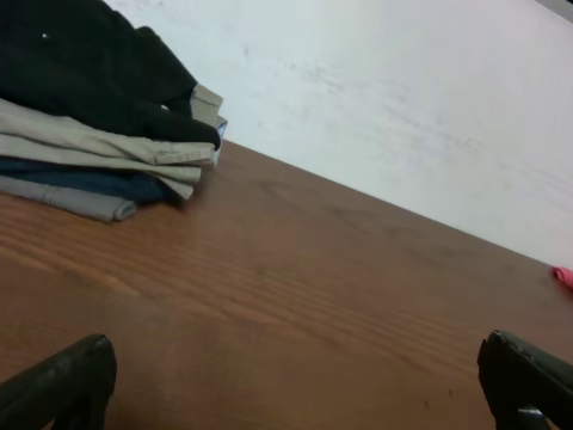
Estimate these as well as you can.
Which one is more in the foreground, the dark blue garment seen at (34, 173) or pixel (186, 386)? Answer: Pixel (186, 386).
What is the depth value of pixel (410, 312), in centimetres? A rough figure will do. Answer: 43 cm.
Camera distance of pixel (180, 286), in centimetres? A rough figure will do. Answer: 33 cm.
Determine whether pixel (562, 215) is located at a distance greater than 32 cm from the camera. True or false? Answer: True.
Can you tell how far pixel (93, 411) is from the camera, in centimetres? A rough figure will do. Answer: 9 cm.
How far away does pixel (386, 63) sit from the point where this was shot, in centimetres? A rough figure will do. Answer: 54 cm.
